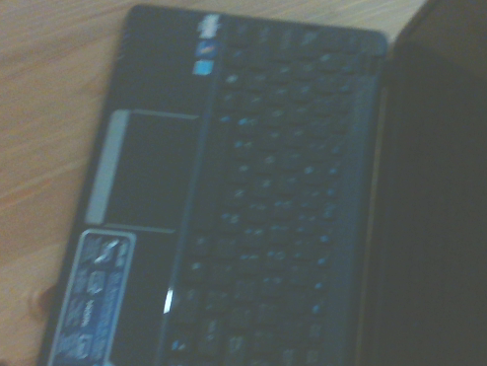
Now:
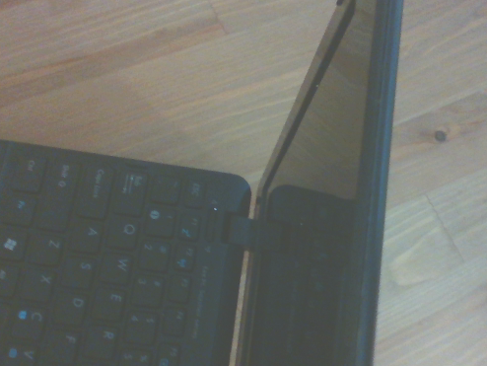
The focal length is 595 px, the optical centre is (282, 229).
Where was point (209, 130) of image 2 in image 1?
[353, 10]
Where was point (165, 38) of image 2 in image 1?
out of view
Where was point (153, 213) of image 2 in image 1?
[323, 57]
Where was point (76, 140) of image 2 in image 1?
[264, 18]
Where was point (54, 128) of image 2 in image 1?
[248, 10]
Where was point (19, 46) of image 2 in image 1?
out of view
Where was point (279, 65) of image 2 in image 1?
out of view
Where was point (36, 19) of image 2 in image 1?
out of view
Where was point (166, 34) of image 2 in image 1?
out of view
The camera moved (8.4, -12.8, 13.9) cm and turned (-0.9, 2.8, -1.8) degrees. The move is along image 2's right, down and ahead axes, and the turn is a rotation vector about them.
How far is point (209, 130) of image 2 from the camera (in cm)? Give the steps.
In image 1: (353, 10)
Lens distortion: small
Corrected for the turn = (353, 10) rotated by (0.9, -2.8, 1.8) degrees = (331, 2)
Disparity in y = 2 - 130 = -128 px
Pixels from centre = 2 - 229 = -227 px
Depth = (focal length * move down - pixels from centre * move ahead) / disparity = (595 * (-12.8) - (-227) * 13.9) / (-128) = (-7616 - (-3155.3)) / (-128) = -4460.7 / (-128) = 34.8 cm
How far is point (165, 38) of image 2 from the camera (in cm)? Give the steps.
In image 1: out of view, so can't triangulate
Depth by eye ~ 36.7 cm
